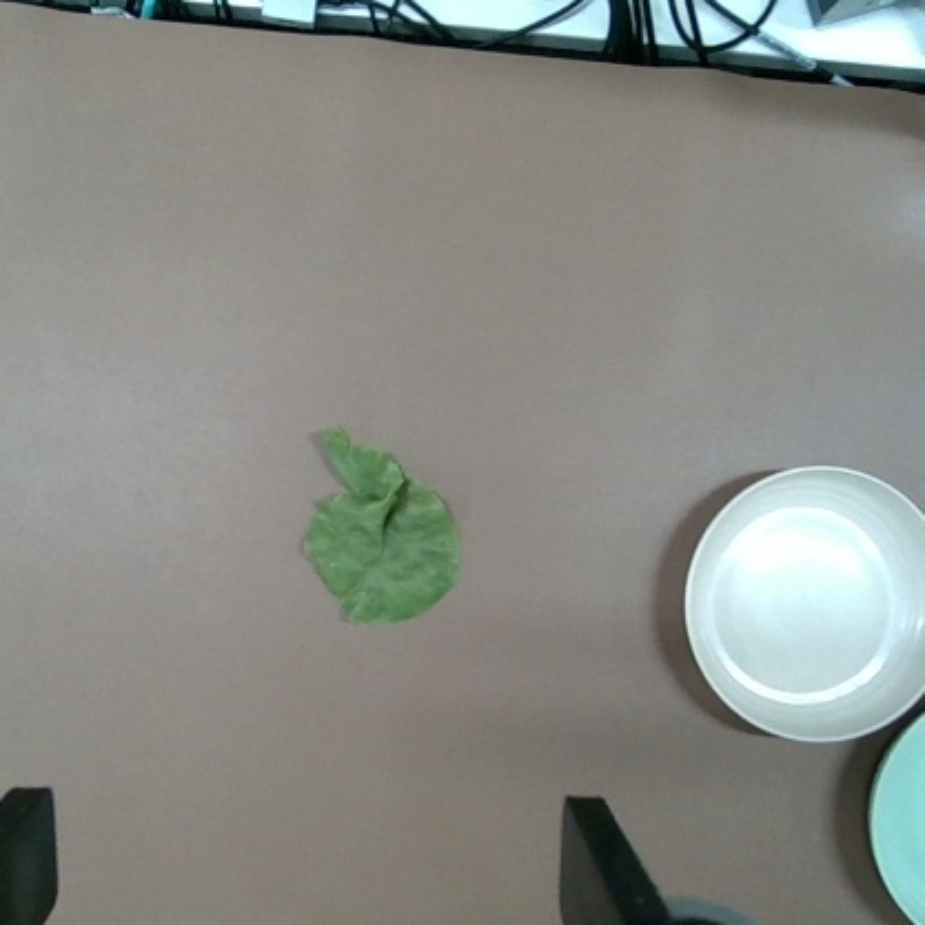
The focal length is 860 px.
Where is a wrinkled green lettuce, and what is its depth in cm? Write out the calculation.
Pixel: (384, 542)
Opposite edges: (370, 622), (398, 462)
Apparent size = sqrt((398 - 370)**2 + (622 - 462)**2) = 162 px
Real size ~ 11.7 cm
Distance = focal length * real size / apparent size = 860 * 11.7 / 162 = 62.1 cm
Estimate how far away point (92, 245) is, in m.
0.623
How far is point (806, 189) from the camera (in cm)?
64.3
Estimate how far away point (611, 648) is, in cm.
63.2
